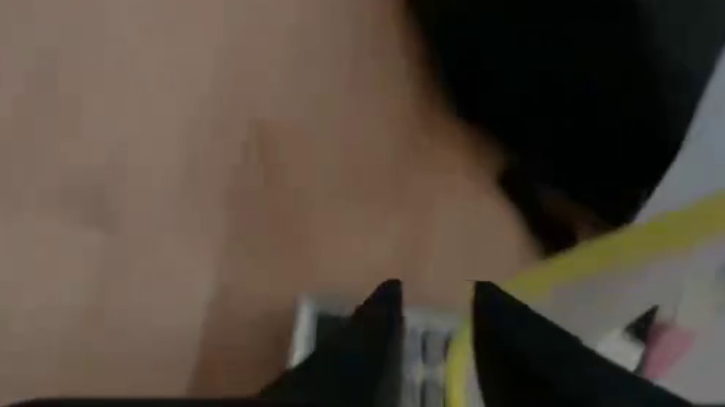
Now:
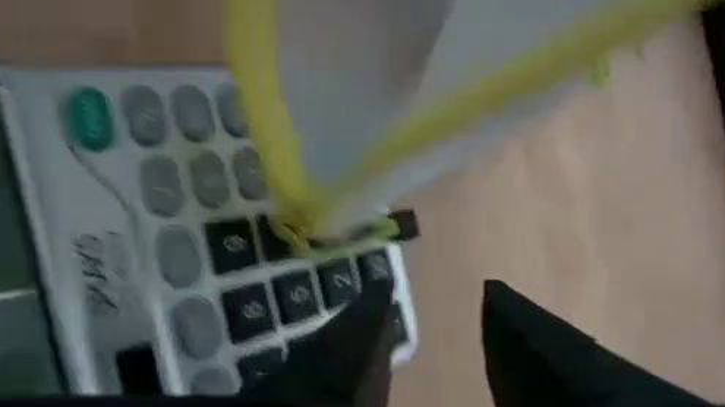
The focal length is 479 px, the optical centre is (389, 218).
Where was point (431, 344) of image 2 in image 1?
out of view
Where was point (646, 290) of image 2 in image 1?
out of view
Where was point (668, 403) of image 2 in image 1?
on the gripper
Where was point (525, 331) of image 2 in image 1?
on the gripper
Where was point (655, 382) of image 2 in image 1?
on the gripper
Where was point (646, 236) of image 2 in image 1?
out of view
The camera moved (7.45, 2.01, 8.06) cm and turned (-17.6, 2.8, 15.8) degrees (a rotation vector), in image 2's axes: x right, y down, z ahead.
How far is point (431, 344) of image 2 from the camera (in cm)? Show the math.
In image 1: out of view, so can't triangulate
Depth by eye ≈ 21.0 cm
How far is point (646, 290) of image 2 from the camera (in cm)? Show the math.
In image 1: out of view, so can't triangulate
Depth by eye ≈ 28.9 cm
